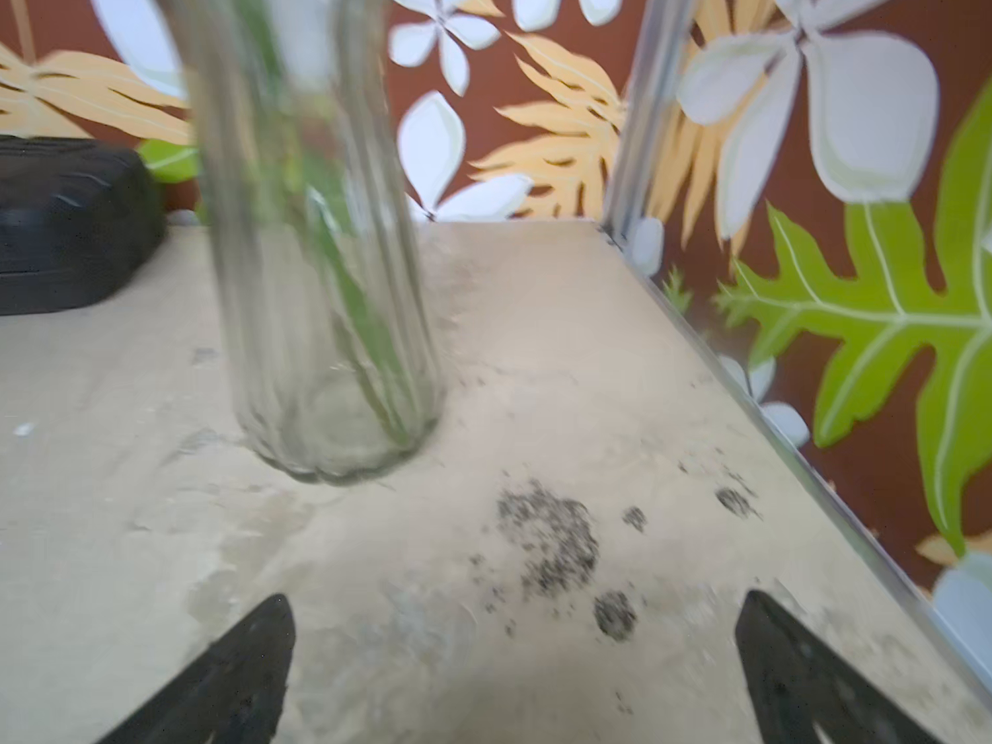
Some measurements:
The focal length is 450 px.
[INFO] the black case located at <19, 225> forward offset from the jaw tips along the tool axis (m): 0.200
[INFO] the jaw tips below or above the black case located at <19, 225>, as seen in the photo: below
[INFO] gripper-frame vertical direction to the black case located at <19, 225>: up
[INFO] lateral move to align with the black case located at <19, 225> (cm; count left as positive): 28.9
